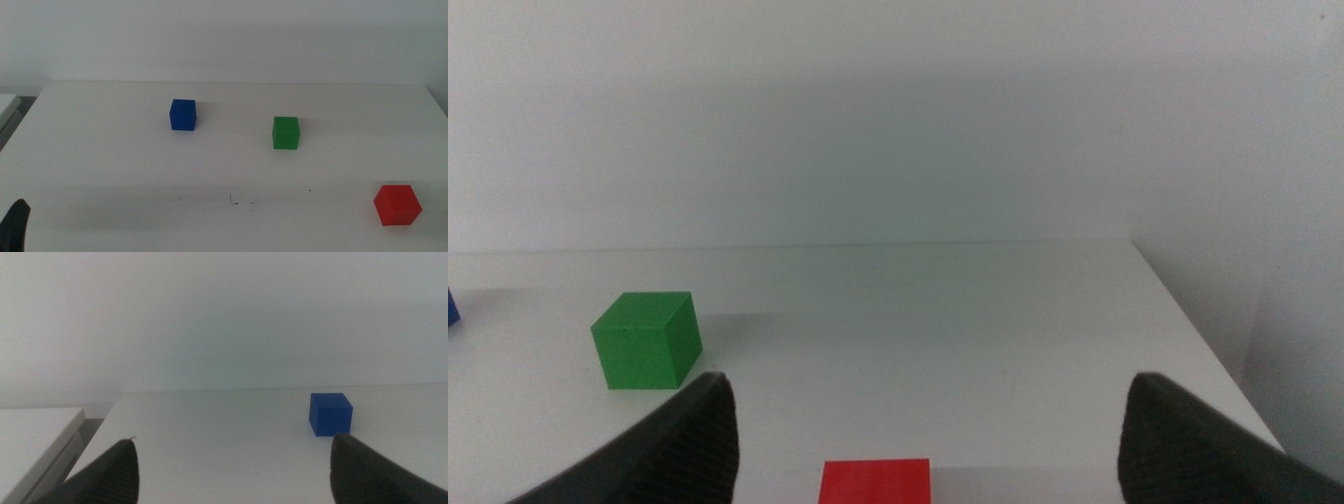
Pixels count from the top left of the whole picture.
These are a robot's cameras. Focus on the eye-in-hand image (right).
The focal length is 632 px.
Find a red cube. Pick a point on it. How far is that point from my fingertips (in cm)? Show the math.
Where the fingertips would meet: pixel (931, 419), depth ~ 11.9 cm
Red cube: pixel (874, 480), depth ~ 29.1 cm
Forward = object depth - fingertip depth = 29.1 - 11.9 = 17.2 cm
Right of the fingertips ~ -1.7 cm
Down from the fingertips ~ 7.4 cm
Total distance = sqrt(forward**2 + right**2 + down**2) = sqrt(17.2**2 + (-1.7)**2 + 7.4**2) = 18.8 cm
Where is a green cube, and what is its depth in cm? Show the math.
Position in the image: (647, 338)
Edge pixels: (645, 292), (648, 390)
Apparent size = sqrt((648 - 645)**2 + (390 - 292)**2) = 98 px
True size ~ 6.9 cm
Depth = focal length * true size / apparent size = 632 * 6.9 / 98 = 44.5 cm
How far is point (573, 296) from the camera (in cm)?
54.4
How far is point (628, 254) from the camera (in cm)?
61.3
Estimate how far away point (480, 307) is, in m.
0.528
